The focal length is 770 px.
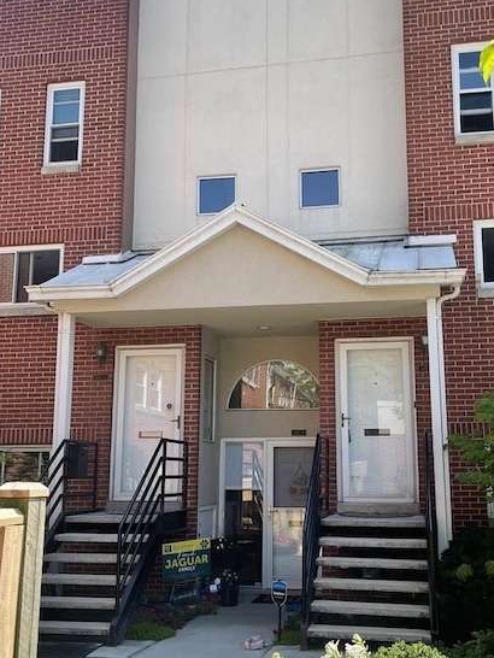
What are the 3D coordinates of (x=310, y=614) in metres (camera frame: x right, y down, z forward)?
(0.67, 3.02, 8.09)

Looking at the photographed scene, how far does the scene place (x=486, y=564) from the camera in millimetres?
7572

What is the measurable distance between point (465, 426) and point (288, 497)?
2.91 meters

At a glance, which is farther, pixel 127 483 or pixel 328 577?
pixel 127 483

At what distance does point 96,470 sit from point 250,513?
2.33 m

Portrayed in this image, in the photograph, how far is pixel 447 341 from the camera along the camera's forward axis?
981 centimetres

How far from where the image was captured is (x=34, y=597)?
2.68 m

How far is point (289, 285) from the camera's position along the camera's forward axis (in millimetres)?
9194

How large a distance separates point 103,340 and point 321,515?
401 centimetres

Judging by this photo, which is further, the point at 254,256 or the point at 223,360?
the point at 223,360

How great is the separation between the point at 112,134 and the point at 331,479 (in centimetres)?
604

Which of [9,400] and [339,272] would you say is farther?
[9,400]

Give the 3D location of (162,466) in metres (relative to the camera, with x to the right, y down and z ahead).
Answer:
(-1.10, 1.79, 10.03)

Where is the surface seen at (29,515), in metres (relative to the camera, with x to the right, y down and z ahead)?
(-0.74, 0.64, 2.67)

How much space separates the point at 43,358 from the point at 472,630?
22.8 feet

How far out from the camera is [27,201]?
11.8 m

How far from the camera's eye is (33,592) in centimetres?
266

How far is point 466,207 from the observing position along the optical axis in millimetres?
10198

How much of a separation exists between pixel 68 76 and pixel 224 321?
16.0ft

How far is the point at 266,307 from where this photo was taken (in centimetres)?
946

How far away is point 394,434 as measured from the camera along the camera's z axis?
9.94 meters
